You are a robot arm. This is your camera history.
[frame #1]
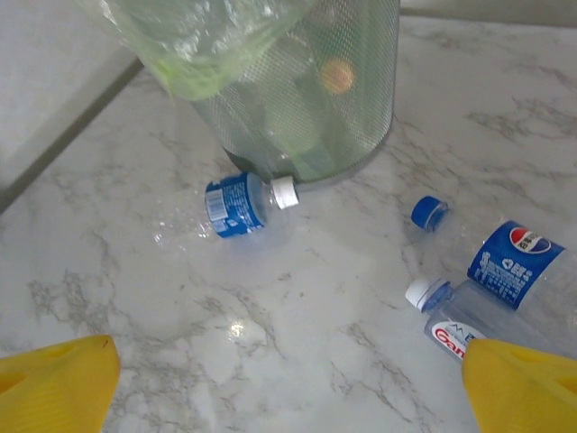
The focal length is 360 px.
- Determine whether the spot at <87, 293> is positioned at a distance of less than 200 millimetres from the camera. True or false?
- false
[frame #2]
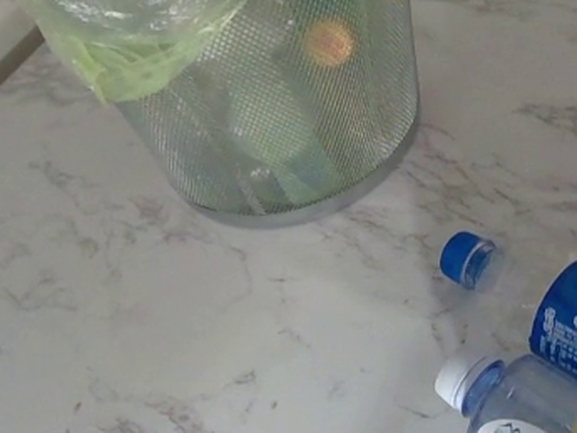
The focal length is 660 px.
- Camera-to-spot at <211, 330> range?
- roughly 439 millimetres
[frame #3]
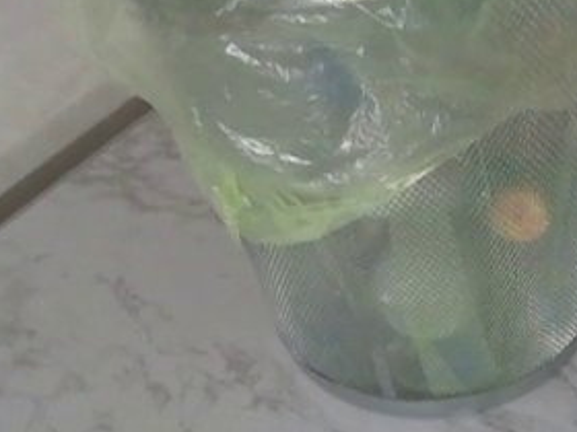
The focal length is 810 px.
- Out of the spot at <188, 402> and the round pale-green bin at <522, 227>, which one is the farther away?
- the spot at <188, 402>
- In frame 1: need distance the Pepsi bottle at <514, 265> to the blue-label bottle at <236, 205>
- roughly 238 millimetres
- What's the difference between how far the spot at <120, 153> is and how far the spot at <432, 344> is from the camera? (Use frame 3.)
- roughly 359 millimetres
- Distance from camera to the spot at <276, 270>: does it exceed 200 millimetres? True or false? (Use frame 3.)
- true
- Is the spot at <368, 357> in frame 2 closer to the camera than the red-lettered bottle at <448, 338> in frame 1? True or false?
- false
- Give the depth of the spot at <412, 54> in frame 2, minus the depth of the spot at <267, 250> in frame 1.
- 80 millimetres
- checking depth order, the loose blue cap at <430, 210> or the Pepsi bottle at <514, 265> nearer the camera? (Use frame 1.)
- the Pepsi bottle
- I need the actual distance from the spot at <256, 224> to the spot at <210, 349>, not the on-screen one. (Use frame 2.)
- roughly 96 millimetres
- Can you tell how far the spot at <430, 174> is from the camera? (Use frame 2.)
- roughly 470 millimetres
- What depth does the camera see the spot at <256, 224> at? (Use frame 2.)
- roughly 473 millimetres
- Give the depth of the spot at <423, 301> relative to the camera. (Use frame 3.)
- roughly 407 millimetres
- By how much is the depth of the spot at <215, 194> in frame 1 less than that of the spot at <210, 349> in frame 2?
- 75 millimetres
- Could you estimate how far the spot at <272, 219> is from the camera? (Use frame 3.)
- roughly 366 millimetres
